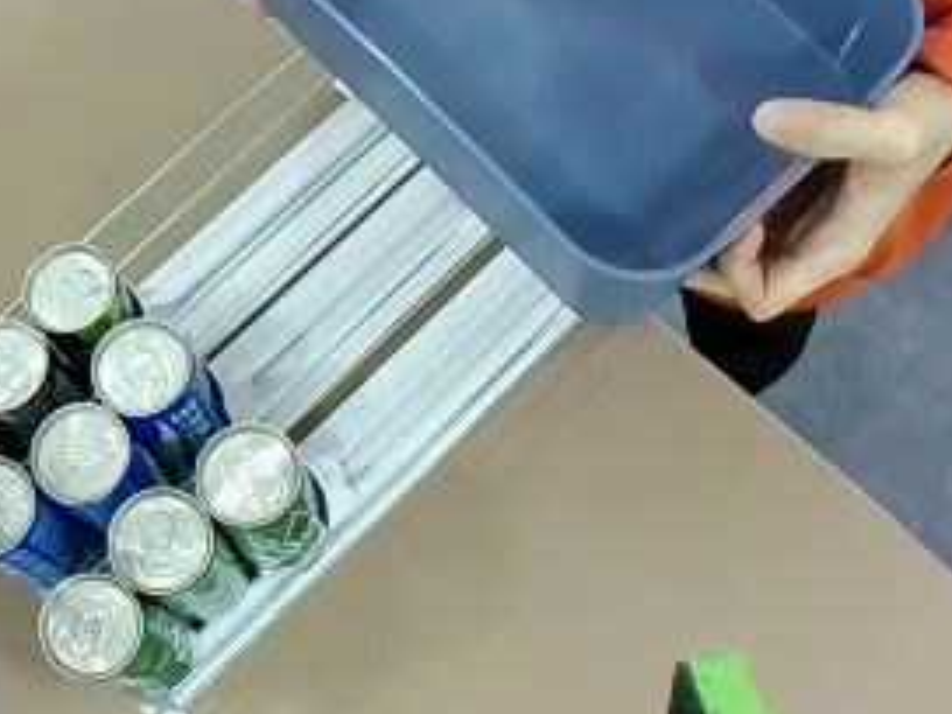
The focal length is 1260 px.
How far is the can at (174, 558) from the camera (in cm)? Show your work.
Real size ≈ 4.9 cm
Edges: (133, 587), (216, 529)
Apparent size = √((216 − 133)² + (587 − 529)²) = 101 px
Distance = focal length × real size / apparent size = 1260 × 4.9 / 101 = 61.1 cm
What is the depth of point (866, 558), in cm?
68.0
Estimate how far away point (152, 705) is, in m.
0.691
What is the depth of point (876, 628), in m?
0.665
